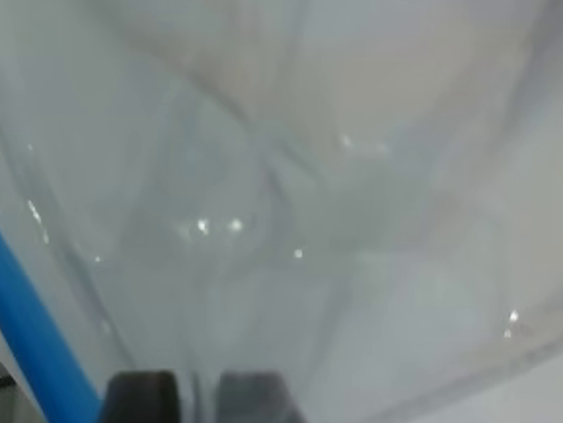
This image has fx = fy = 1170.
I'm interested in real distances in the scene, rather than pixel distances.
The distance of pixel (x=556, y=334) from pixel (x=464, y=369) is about 1.2 in.
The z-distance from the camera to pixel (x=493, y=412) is 11.1 in.
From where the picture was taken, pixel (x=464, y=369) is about 11.7 in away.
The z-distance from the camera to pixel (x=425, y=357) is 12.0 in.
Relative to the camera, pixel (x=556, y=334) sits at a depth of 10.7 in.
